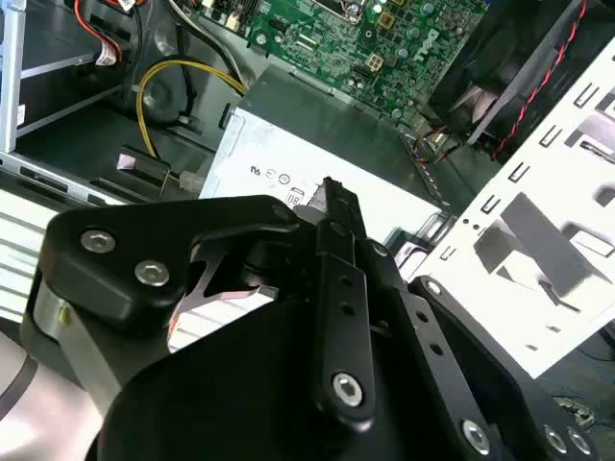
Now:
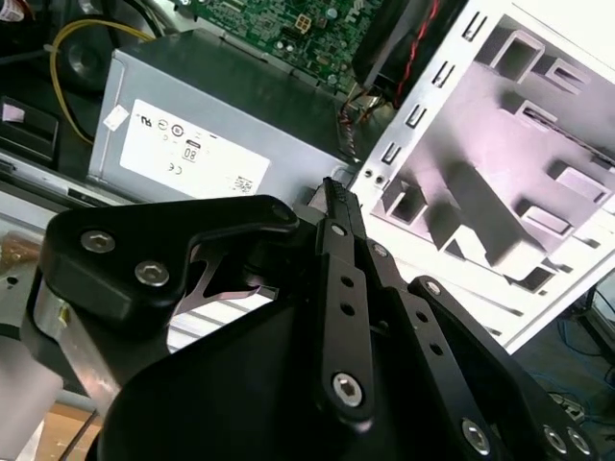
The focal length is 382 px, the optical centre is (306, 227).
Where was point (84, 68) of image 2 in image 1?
[153, 101]
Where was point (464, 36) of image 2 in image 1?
[575, 103]
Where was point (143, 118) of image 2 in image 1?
[253, 168]
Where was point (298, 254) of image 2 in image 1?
on the gripper
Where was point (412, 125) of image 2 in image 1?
[514, 180]
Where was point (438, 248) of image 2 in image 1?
[489, 271]
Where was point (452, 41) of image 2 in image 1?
[562, 107]
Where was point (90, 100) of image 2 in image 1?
[159, 130]
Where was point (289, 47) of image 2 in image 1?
[359, 84]
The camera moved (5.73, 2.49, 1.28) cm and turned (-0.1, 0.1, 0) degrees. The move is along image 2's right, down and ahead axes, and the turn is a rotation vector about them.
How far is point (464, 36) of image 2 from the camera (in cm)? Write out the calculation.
Match in image 1: (575, 103)
Lens distortion: small
Corrected for the turn = (575, 103) rotated by (0.1, -0.1, 0) degrees = (574, 102)
Parallax in x = 574 − 464 = 110 px
Pixels from centre = 574 − 306 = 268 px
Depth = (focal length × move right − pixels from centre × move ahead) / parallax = (382 × 5.73 − 268 × 1.28) / 110 = (2188.86 − 343.04) / 110 = 1845.82 / 110 = 16.8 cm
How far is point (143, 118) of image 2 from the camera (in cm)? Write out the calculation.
Match in image 1: (253, 168)
Lens distortion: small
Corrected for the turn = (253, 168) rotated by (0.1, -0.1, 0) degrees = (252, 167)
Parallax in x = 252 − 143 = 109 px
Pixels from centre = 252 − 306 = -54 px
Depth = (focal length × move right − pixels from centre × move ahead) / parallax = (382 × 5.73 − (-54) × 1.28) / 109 = (2188.86 − (-69.12)) / 109 = 2257.98 / 109 = 20.7 cm
